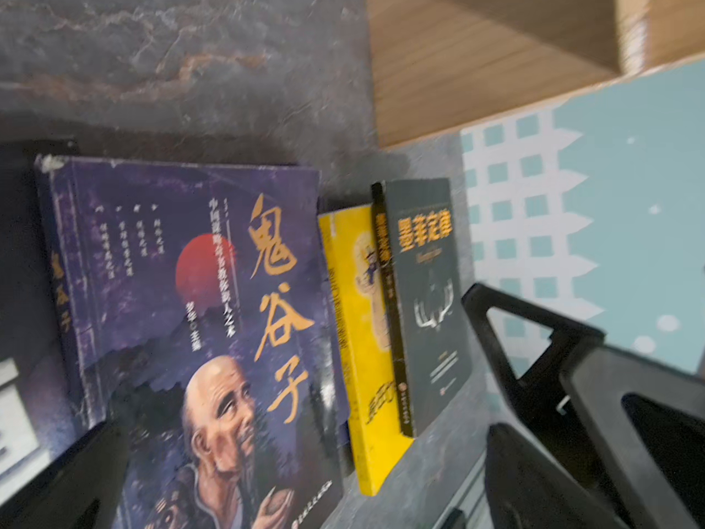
[INFO] estimated 3D distance, the yellow book seen at (361, 349) to pixel (476, 475): 36 cm
[INFO] estimated 3D distance, the robed-man book seen at (200, 314) to the black antler book seen at (429, 305): 25 cm
[INFO] estimated 3D distance, pixel (385, 141) to pixel (443, 19): 12 cm
[INFO] estimated 3D distance, pixel (380, 205) to pixel (76, 333): 24 cm
[INFO] estimated 3D distance, pixel (207, 215) to pixel (482, 184): 58 cm
